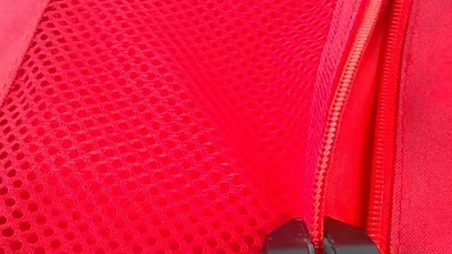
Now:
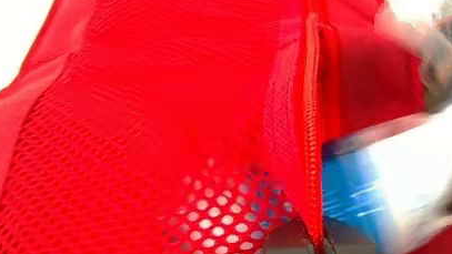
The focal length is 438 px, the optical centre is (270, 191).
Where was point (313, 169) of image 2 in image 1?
moved
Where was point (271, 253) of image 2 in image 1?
on the gripper
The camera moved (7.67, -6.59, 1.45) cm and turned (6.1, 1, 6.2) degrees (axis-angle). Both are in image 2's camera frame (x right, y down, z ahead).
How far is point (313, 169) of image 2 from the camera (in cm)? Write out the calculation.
In image 1: it moved, so can't triangulate
Depth: about 10.4 cm
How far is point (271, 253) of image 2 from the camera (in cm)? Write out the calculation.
In image 1: it moves with the camera, so can't triangulate
Depth: about 7.4 cm
